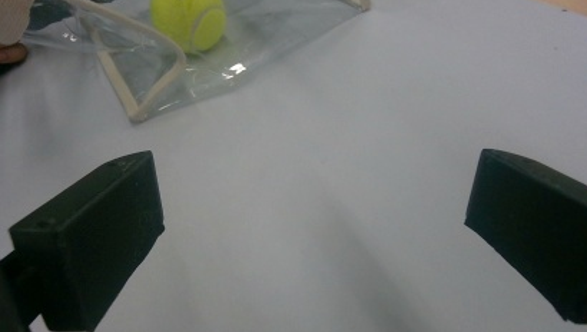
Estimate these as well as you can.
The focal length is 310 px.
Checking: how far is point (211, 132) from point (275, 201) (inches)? 3.3
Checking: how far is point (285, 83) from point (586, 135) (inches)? 8.0
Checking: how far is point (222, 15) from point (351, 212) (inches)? 8.6
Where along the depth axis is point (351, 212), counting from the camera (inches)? 7.1
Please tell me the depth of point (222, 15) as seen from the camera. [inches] 11.2
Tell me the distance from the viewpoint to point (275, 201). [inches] 7.6
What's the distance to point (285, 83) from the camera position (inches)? 10.2
